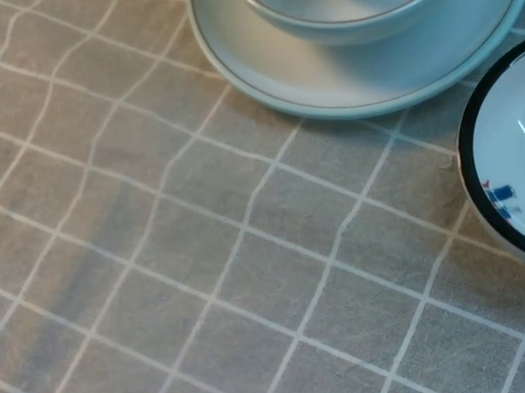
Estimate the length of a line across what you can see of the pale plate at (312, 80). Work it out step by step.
Actual size: about 14.9 cm
Opposite edges: (204, 52), (491, 52)
Size in the image = 491 - 204 = 287 px
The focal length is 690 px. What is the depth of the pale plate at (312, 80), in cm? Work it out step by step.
Distance = focal length * actual size / size in the image = 690 * 14.9 / 287 = 35.8 cm
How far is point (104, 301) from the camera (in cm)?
34.8
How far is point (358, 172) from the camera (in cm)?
34.8
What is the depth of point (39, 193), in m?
0.38
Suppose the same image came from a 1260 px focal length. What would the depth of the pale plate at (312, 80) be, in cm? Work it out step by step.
Distance = focal length * actual size / size in the image = 1260 * 14.9 / 287 = 65.4 cm
